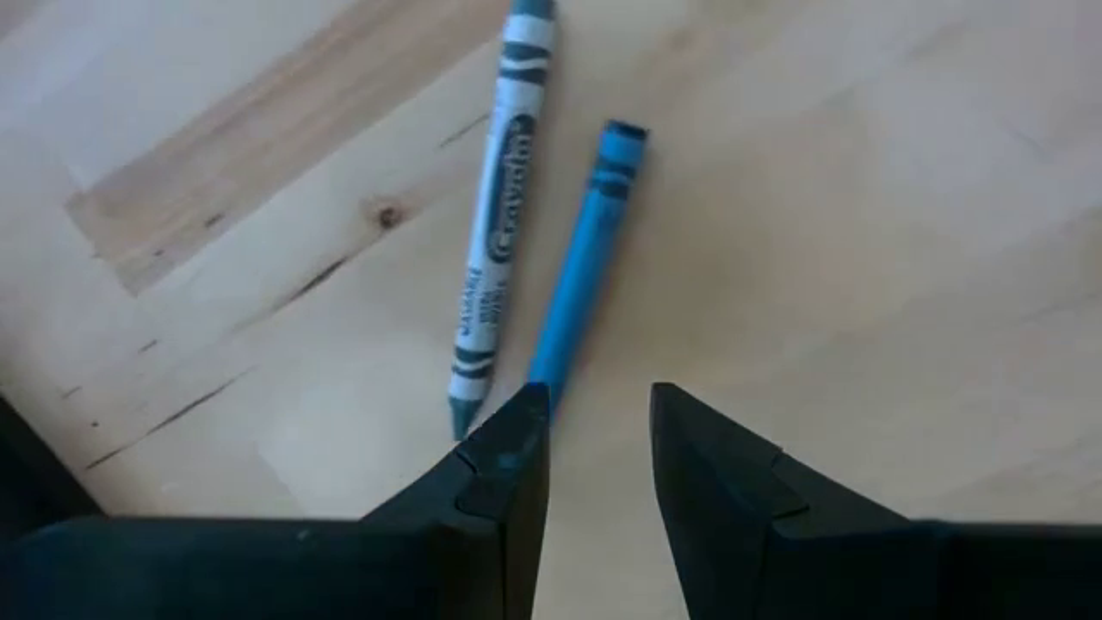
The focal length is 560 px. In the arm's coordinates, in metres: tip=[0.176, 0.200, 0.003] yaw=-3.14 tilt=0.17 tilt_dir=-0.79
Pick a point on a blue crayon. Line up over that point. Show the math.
Blue crayon: at (622, 148)
Where the gripper would land: (608, 385)
Error right in the image ≈ 0.002 m
Error up in the image ≈ 0.050 m
Image right, in the arm's axes = (cos(yaw), sin(yaw)) = (cos(-3.14), sin(-3.14)) = (-1.000, -0.002)
Image up, in the arm's axes = (-sin(yaw), cos(yaw)) = (0.002, -1.000)
Move = error right · image right + error up · image up = 0.002 · (-1.000, -0.002) + 0.050 · (0.002, -1.000) = (-0.002, -0.050) m
Goal = tip + move = (0.176, 0.200) + (-0.002, -0.050) = (0.174, 0.150) m
Length of the move = √((-0.002)² + (-0.050)²) = 0.050 m
Lined up before moving (within 0.02 m)? 0.050 ≥ 0.02, so no
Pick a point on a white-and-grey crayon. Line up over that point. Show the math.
White-and-grey crayon: at (529, 26)
Where the gripper would land: (608, 385)
Error right in the image ≈ -0.015 m
Error up in the image ≈ 0.071 m
Image right, in the arm's axes = (cos(yaw), sin(yaw)) = (cos(-3.14), sin(-3.14)) = (-1.000, -0.002)
Image up, in the arm's axes = (-sin(yaw), cos(yaw)) = (0.002, -1.000)
Move = error right · image right + error up · image up = -0.015 · (-1.000, -0.002) + 0.071 · (0.002, -1.000) = (0.015, -0.071) m
Goal = tip + move = (0.176, 0.200) + (0.015, -0.071) = (0.191, 0.129) m
Length of the move = √(0.015² + (-0.071)²) = 0.073 m
Lined up before moving (within 0.02 m)? 0.073 ≥ 0.02, so no
